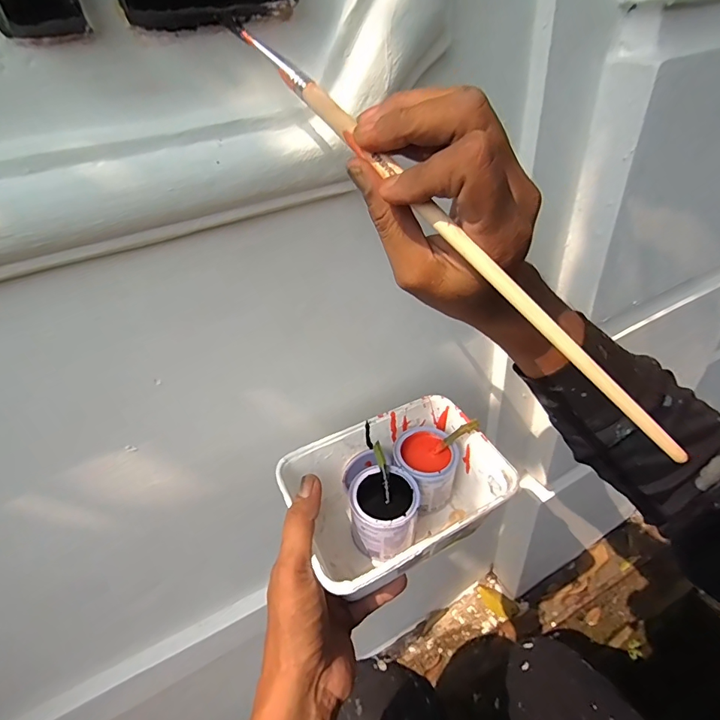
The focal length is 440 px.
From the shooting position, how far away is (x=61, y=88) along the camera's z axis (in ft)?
0.787

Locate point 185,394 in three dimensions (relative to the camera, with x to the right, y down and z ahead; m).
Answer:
(-0.150, 0.030, 0.375)

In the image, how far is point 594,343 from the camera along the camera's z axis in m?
0.296

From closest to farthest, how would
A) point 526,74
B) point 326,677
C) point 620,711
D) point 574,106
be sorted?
point 326,677, point 526,74, point 574,106, point 620,711

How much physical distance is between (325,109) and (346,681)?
1.149 ft

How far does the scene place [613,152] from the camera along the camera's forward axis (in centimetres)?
40.5

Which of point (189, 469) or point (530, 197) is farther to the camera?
point (189, 469)

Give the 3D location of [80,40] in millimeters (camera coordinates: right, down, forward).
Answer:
(-151, -172, 236)

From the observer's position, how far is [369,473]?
1.217 ft

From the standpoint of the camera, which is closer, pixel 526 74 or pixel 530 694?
pixel 526 74

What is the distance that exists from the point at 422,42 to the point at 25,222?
0.883 ft

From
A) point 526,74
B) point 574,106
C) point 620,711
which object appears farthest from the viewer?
point 620,711

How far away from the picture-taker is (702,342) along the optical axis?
70.4 centimetres

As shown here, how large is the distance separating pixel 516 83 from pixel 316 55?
7.57 inches

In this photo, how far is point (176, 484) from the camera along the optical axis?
1.408 feet

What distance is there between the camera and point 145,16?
234 mm

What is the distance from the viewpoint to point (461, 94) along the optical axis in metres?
0.187

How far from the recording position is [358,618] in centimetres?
34.6

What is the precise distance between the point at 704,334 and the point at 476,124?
71.8 centimetres

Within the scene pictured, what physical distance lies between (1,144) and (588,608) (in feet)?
3.700

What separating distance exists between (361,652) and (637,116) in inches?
37.58

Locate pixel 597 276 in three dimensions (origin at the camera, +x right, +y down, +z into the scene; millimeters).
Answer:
(255, -89, 471)
